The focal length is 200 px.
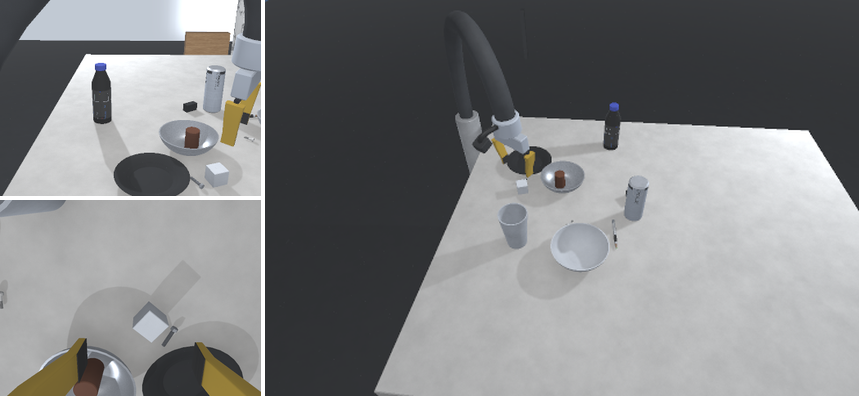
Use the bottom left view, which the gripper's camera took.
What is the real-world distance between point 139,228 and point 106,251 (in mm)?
49

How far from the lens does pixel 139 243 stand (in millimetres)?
239

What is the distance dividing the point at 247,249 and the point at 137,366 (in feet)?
0.725

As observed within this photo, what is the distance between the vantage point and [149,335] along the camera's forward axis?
24.5 centimetres

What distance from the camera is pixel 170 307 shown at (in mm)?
266

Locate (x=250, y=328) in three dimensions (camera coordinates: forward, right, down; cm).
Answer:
(27.0, 17.0, 4.3)

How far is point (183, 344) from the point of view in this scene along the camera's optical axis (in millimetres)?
285

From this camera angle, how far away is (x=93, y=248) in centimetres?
24.4

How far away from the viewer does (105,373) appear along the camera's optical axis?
0.305 meters

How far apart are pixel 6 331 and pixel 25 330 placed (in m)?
0.029

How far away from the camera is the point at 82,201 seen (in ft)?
0.746

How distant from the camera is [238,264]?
0.241 metres

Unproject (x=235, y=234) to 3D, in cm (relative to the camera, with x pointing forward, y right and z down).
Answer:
(23.0, 12.4, -7.5)

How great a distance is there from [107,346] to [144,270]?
12.5 centimetres

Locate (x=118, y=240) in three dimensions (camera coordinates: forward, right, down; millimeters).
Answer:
(240, -13, -69)

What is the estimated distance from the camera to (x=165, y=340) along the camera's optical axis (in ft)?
0.909

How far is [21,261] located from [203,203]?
0.753 feet
